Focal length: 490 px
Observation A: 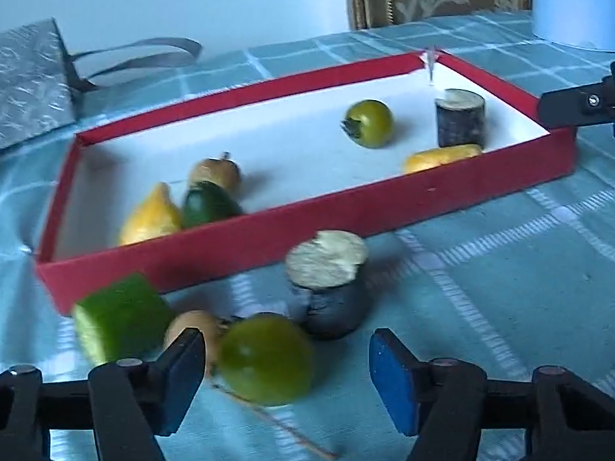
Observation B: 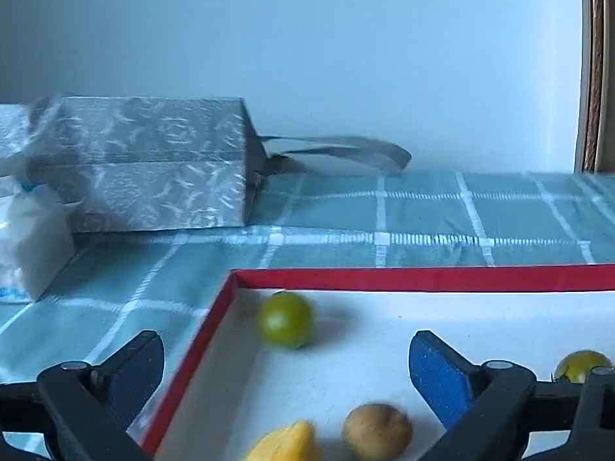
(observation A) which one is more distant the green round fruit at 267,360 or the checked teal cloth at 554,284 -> checked teal cloth
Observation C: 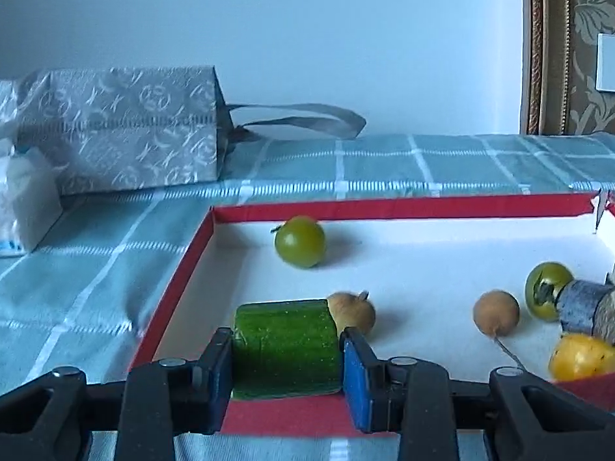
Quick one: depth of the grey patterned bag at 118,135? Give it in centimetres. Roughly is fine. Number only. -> 48
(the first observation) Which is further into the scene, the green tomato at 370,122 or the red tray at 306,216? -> green tomato
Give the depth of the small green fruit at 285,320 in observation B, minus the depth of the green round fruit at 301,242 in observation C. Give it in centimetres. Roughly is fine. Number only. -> -5
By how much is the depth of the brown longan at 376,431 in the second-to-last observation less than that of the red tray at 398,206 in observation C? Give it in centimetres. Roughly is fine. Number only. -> 16
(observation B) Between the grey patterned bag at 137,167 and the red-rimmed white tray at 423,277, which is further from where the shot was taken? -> grey patterned bag
